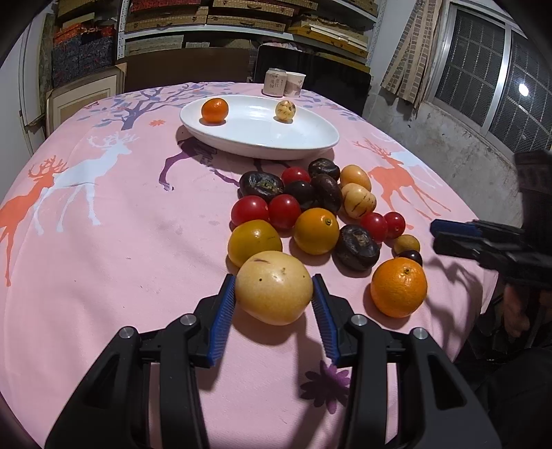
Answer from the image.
For a person standing opposite the camera and facing it, which side of the big orange seen at (398, 286) is the small speckled fruit seen at (285, 110) on from their point of view, right or left?
right
Sliding a ruler held flat across the picture from its top edge downward, which of the yellow tomato seen at (254, 242) or the paper cup does the ruler reach first?
the paper cup
From the camera, which is not to the right of the other, the pale yellow melon-like fruit seen at (274, 286) or the big orange seen at (398, 286)?
the pale yellow melon-like fruit
If the gripper always grabs whichever remaining object is closest to the camera, would it grab the paper cup later than the big orange seen at (398, 286)?
yes
